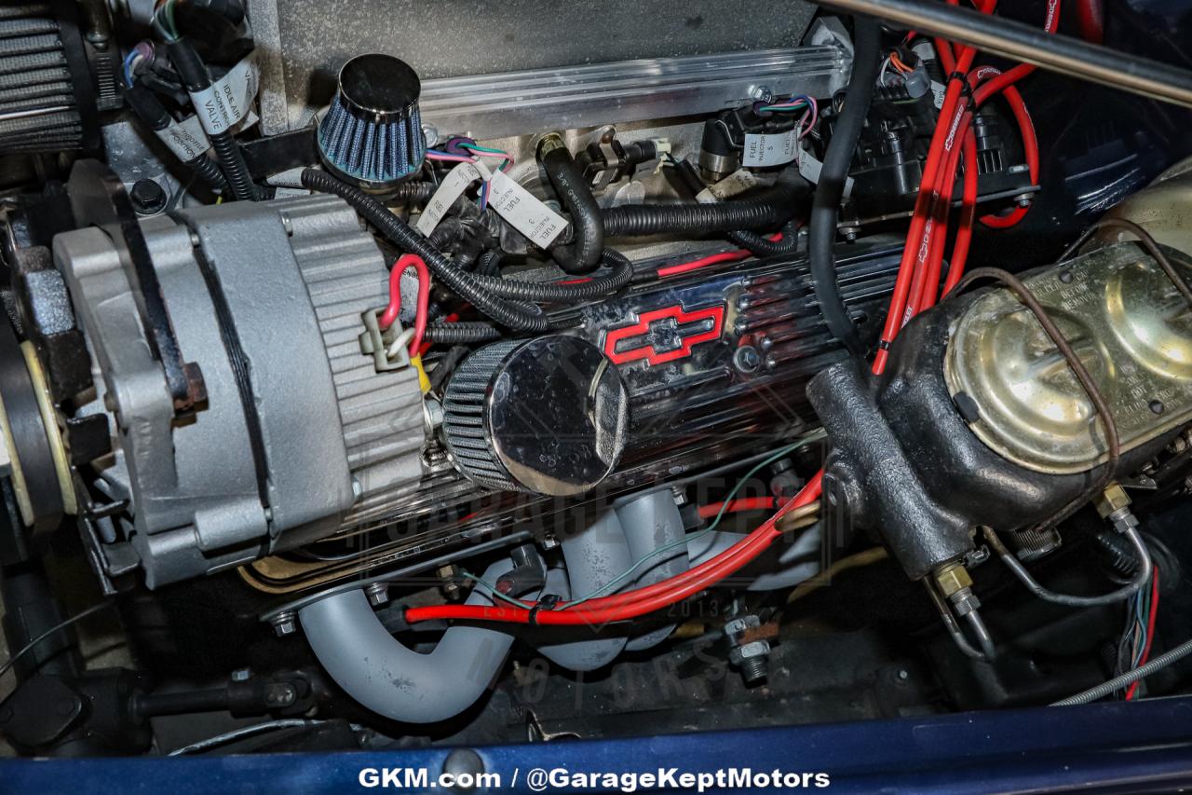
How far is the green wire near [701, 534] from where the picture was taken? [centimeters] 77.7 cm
How far is the white label tag near [523, 211] from where the picture was taken? [centimeters] 69.9 cm
How far is the rubber hose near [837, 182] from where the picture was taken? [centimeters] 72.3 cm
How far is the wire label tag near [226, 98] from where the picture was taken? [centimeters] 62.9 cm
How far is the black cone air filter near [373, 123] from where the picture was taken? [centimeters] 63.9 cm
To pick up the wire label tag near [226, 98], how wide is it across? [centimeters] 2.0 cm
How wide do my fingers need to spread to hold the black cone air filter near [373, 123]? [centimeters] 5.8 cm
To pick up the white label tag near [523, 211], how wide is it across? [centimeters] 1.7 cm
